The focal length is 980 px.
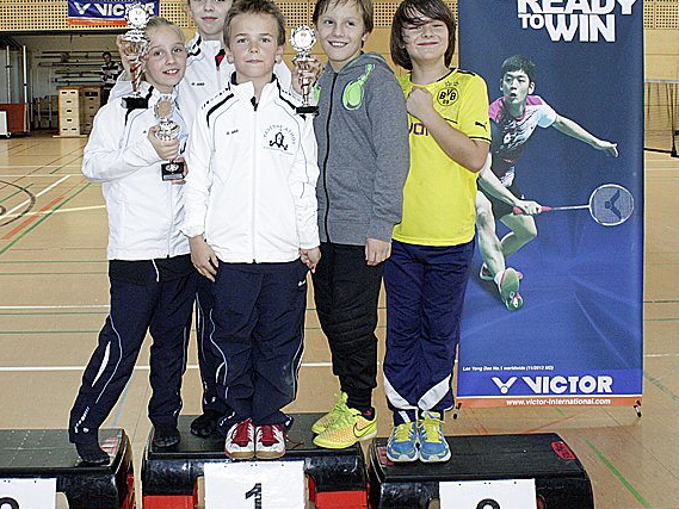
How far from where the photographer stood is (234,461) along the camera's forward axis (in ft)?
9.45

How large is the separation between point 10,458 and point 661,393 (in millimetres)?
2764

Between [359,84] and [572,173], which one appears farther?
[572,173]

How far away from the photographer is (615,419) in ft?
13.1

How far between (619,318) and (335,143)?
1590 millimetres

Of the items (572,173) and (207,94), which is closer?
(207,94)

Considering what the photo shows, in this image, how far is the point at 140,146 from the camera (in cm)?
275

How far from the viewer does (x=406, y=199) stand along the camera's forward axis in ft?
10.2

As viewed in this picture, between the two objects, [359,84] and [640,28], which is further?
[640,28]

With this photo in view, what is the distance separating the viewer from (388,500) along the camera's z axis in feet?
9.46

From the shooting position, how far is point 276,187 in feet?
9.19

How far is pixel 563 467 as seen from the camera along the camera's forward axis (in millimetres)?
2949

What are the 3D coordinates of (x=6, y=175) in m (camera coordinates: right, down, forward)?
(-4.56, -1.08, 13.36)

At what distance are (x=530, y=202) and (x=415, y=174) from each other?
2.99ft

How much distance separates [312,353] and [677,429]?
6.15 ft

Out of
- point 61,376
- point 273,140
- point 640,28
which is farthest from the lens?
point 61,376

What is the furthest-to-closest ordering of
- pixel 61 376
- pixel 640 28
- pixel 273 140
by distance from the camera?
1. pixel 61 376
2. pixel 640 28
3. pixel 273 140

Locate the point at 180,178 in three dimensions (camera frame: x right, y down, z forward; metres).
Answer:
(-0.44, -0.21, 2.74)

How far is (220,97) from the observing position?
2.82m

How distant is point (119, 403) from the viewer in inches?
164

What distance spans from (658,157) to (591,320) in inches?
534

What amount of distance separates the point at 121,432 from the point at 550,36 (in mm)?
2150

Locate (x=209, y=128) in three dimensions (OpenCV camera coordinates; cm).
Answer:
(-37, -36, 279)
